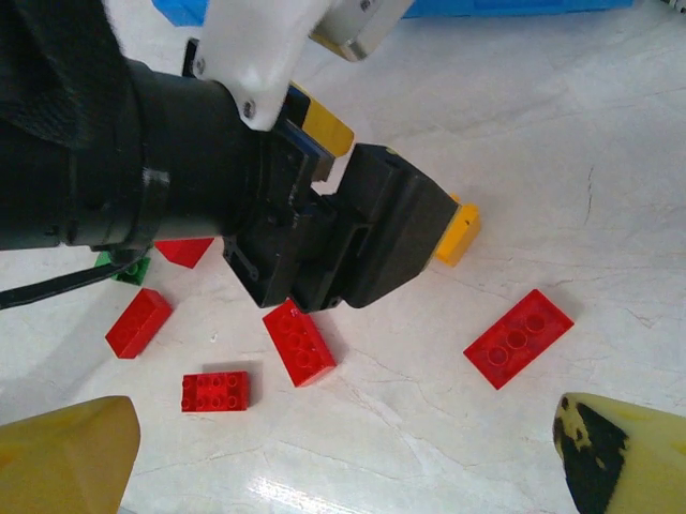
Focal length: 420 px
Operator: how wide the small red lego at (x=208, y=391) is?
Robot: 1.2 inches
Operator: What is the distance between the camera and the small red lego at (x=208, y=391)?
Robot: 13.9 inches
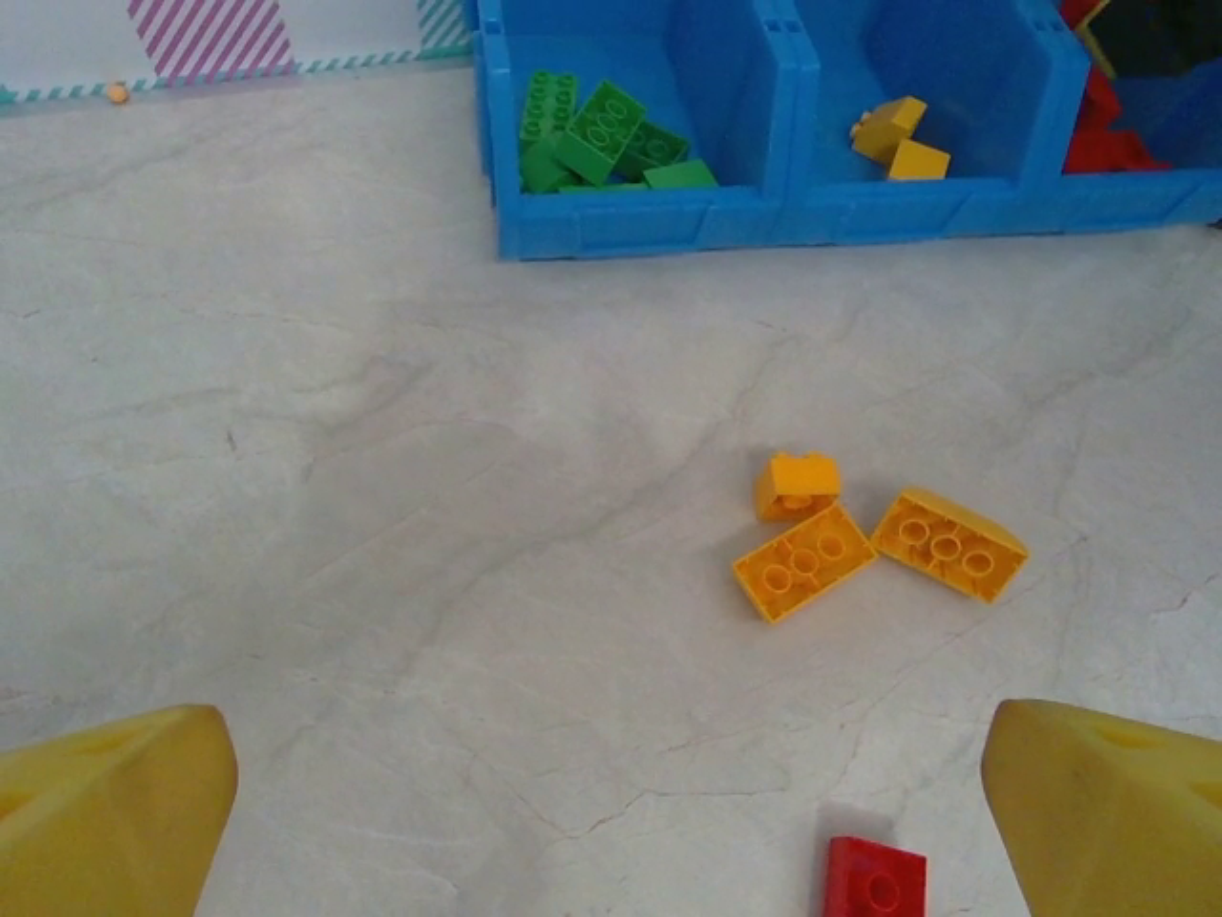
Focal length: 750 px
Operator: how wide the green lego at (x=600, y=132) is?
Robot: 1.3 inches
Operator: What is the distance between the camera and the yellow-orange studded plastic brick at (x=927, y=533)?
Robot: 13.7 inches
